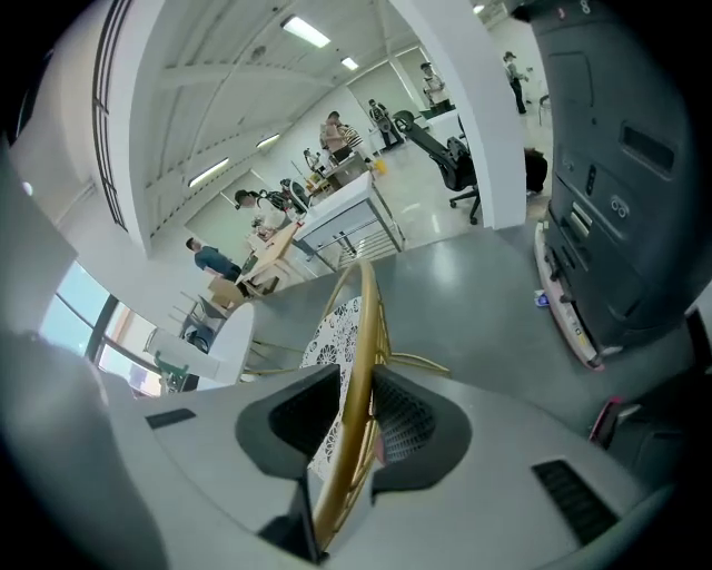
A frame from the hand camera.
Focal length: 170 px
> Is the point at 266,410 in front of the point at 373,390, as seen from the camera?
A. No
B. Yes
B
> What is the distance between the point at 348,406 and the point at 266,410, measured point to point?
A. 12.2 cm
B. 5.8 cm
B
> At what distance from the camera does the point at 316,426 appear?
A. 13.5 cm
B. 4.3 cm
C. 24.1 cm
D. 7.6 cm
D
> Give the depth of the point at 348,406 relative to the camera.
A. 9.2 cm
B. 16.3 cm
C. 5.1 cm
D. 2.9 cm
A
